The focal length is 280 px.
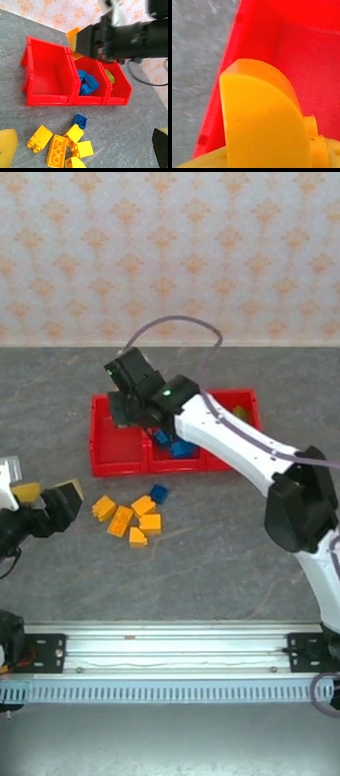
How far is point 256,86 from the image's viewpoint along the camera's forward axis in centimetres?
6.3

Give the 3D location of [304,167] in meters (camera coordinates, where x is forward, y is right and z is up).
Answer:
(0.067, 0.012, -0.019)

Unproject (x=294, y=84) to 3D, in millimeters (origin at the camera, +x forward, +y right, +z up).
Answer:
(257, 36, 0)

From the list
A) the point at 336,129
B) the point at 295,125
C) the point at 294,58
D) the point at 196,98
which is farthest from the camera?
the point at 196,98

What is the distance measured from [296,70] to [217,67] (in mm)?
85

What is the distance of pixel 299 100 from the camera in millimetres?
254

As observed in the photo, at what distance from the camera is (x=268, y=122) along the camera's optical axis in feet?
0.212

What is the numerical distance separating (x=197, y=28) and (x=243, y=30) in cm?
12.2

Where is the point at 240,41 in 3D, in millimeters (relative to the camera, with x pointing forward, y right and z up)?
(199, -11, 31)

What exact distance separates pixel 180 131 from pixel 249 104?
0.247 meters

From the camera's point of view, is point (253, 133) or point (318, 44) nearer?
point (253, 133)

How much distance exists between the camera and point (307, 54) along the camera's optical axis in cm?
25.7

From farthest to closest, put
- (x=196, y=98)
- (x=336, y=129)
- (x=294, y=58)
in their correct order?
(x=196, y=98), (x=294, y=58), (x=336, y=129)

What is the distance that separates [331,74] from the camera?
0.246m

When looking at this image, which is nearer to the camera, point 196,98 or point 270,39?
point 270,39

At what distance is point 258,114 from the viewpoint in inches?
2.53

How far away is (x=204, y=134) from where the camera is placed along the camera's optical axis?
0.198m

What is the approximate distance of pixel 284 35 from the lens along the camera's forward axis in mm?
267

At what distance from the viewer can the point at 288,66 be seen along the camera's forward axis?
26.2 centimetres

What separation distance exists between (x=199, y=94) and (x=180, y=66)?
0.132ft

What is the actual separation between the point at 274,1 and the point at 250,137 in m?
0.167

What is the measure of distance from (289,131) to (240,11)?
0.153 m

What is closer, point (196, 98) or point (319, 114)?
point (319, 114)
